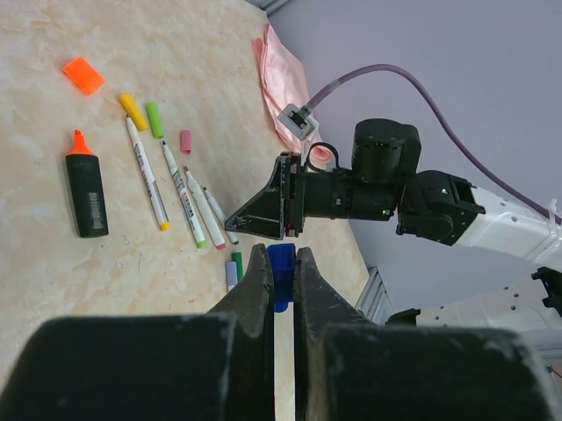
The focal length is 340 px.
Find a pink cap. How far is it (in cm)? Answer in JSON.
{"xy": [186, 133], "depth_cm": 43.9}
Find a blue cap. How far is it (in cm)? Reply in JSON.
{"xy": [282, 253], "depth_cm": 13.0}
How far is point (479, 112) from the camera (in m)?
0.74
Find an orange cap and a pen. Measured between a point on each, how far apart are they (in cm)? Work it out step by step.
Orange cap: at (79, 70), depth ≈ 33.0 cm
Pen: at (149, 179), depth ≈ 36.5 cm
Offset across the image ≈ 11.7 cm
Depth offset = 36.5 − 33.0 = 3.5 cm
Straight-line distance = √(offset across the image² + depth offset²) = √(11.7² + 3.5²) = 12.2 cm
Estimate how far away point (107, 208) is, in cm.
32.4
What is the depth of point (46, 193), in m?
0.28
